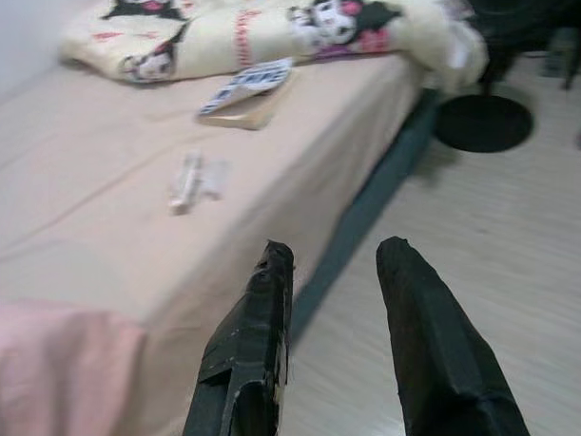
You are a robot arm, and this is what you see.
Operator: I need to know which of pixel (385, 171) and pixel (89, 237) is farther from the camera.
Robot: pixel (385, 171)
Operator: is pixel (135, 24) nearer to camera compared to pixel (371, 81)
Robot: no
Operator: Of the two, pixel (351, 160) and pixel (461, 317), which is closest to the camera?
Robot: pixel (461, 317)
Operator: how far pixel (89, 237) from pixel (461, 317)
Answer in metres. Digits only.
Robot: 0.623
